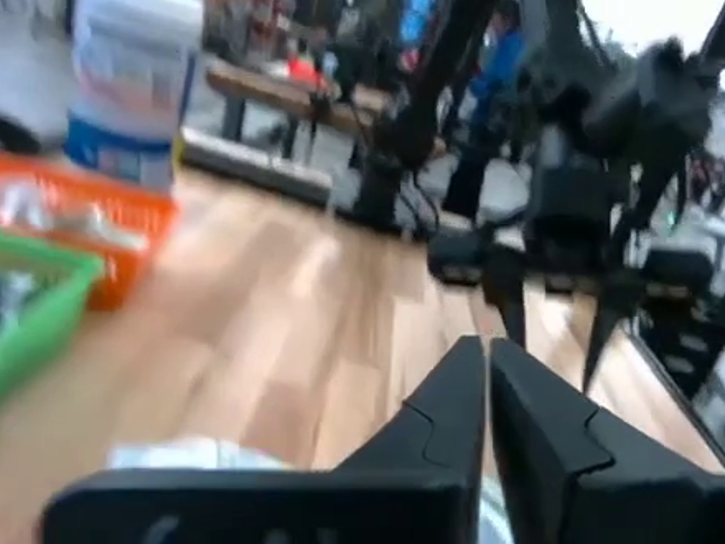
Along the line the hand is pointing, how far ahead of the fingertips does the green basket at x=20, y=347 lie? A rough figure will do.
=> 15 cm
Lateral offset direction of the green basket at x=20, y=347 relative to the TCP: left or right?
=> left
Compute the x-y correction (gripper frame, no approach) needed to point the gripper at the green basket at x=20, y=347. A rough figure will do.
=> 23 cm to the left, 7 cm down
